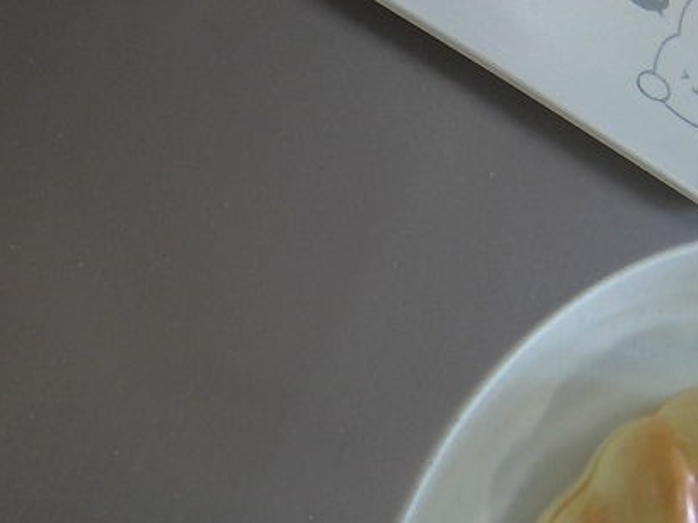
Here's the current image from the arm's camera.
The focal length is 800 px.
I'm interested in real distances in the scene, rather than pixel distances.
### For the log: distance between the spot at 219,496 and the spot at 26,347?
Approx. 0.10m.

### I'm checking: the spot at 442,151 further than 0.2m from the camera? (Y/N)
Y.

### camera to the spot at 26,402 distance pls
Approx. 0.29m.

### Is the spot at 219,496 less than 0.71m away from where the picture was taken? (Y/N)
Y.

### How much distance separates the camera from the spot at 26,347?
Approx. 0.29m.

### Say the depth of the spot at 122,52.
Approx. 0.31m.

